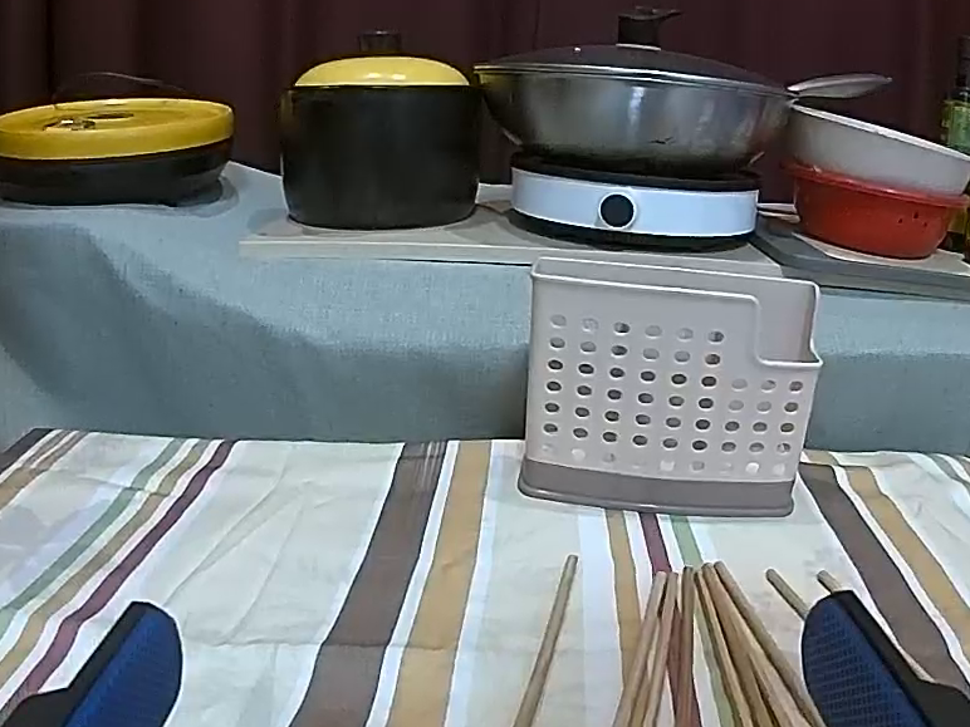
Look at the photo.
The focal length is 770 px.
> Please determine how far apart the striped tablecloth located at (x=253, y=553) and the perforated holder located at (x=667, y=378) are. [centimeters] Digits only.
26.8
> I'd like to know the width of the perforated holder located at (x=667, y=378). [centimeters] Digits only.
18.4
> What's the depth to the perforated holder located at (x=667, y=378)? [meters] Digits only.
0.463
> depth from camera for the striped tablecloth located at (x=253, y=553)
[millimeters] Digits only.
425
